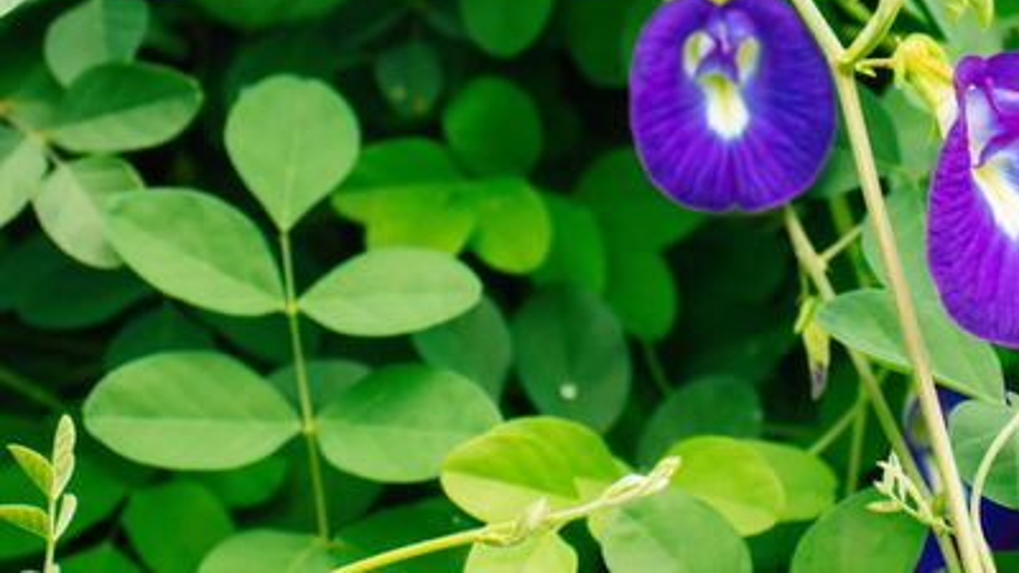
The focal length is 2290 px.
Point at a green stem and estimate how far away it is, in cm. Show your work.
Position in the image: (304, 385)
Opposite edges: (281, 230), (324, 541)
Apparent size = √((324 − 281)² + (541 − 230)²) = 314 px
Actual size ≈ 5.0 cm
Distance from the camera = focal length × actual size ÷ apparent size = 2290 × 5.0 ÷ 314 = 36.5 cm
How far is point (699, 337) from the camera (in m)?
0.429
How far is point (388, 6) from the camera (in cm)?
45.8
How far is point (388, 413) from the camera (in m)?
0.355
